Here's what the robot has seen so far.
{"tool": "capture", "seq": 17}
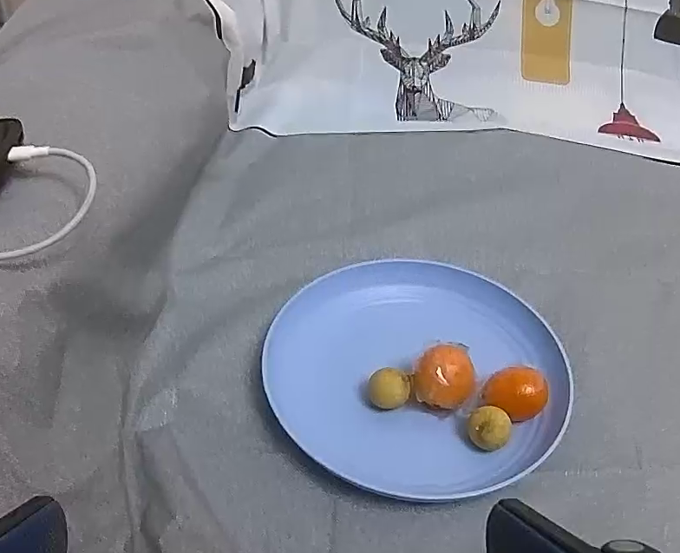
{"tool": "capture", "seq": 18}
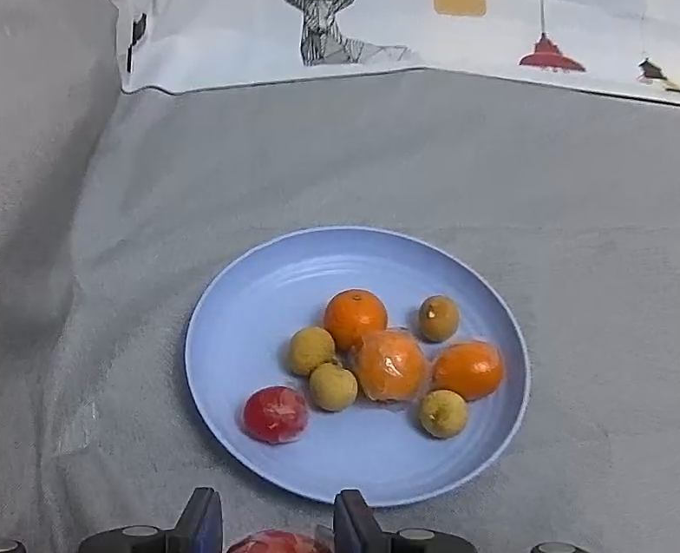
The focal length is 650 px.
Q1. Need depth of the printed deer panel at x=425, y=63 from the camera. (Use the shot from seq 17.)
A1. It's 727 mm away.

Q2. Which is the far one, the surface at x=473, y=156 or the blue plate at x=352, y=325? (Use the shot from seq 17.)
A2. The surface at x=473, y=156 is further.

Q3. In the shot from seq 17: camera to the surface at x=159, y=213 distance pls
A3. I'd say 428 mm.

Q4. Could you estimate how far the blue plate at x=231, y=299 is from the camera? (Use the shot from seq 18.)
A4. The depth is 395 mm.

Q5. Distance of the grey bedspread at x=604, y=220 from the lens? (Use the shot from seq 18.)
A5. It's 499 mm away.

